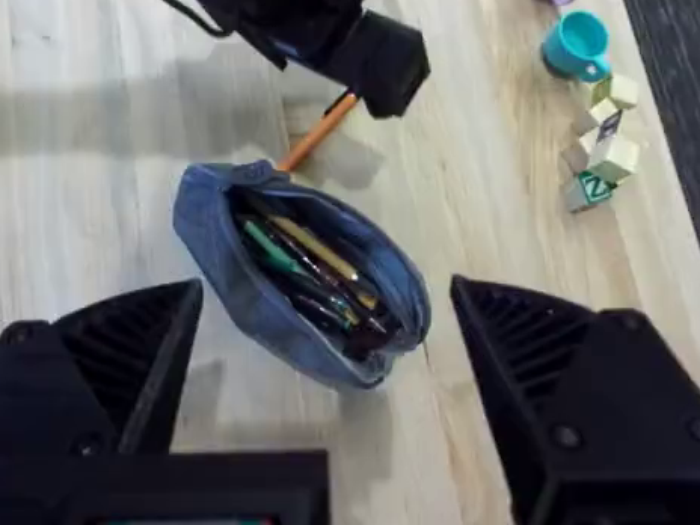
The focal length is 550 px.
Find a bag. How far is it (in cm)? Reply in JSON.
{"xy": [264, 316], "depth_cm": 39.7}
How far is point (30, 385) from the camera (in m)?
0.122
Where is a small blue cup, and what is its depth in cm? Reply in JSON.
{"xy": [577, 41], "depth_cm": 57.4}
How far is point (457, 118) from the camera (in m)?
0.547
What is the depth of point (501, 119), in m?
0.555
